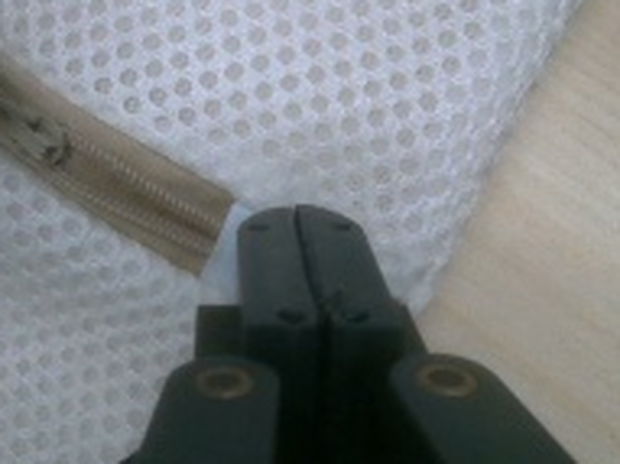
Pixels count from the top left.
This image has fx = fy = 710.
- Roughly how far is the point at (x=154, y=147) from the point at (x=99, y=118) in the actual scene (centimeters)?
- 1.1 centimeters.
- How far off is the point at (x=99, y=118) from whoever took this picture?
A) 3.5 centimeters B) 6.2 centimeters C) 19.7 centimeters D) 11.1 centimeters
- D)
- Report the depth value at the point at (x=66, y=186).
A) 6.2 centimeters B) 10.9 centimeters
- B)
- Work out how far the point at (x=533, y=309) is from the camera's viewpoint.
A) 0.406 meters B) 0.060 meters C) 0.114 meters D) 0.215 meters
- C)
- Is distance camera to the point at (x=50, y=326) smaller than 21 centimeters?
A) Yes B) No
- A)
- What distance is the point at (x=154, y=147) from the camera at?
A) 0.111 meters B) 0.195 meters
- A)
